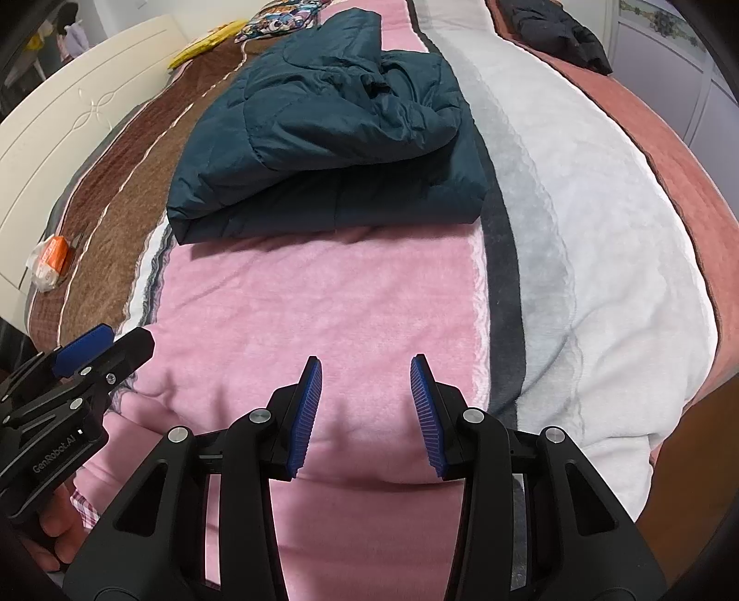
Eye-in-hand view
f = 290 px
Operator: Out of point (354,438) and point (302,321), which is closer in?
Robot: point (354,438)
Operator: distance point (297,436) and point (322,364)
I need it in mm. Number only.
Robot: 147
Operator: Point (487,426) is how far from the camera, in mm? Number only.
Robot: 71
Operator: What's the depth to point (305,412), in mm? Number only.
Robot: 90
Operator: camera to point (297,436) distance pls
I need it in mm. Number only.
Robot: 76
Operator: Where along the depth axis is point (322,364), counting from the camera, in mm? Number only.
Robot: 222
